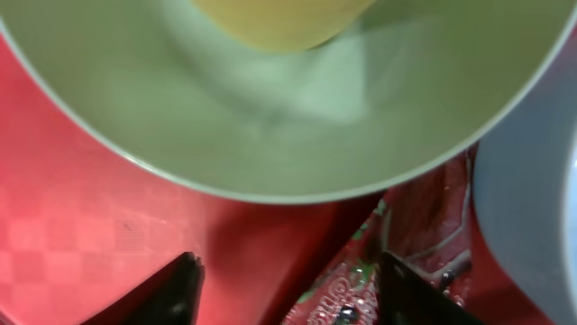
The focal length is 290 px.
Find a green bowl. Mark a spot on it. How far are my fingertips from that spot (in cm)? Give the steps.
Where the fingertips would meet: at (286, 267), depth ≈ 9.5 cm
Green bowl: at (313, 125), depth ≈ 10.1 cm
Forward = object depth - fingertip depth = 10.1 - 9.5 = 0.6 cm
Right of the fingertips ≈ 0.9 cm
Down from the fingertips ≈ -4.7 cm
Total distance = √(forward² + right² + down²) = √(0.6² + 0.9² + (-4.7)²) = 4.8 cm
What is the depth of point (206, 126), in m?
0.09
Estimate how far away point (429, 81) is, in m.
0.08
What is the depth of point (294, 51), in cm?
10.1
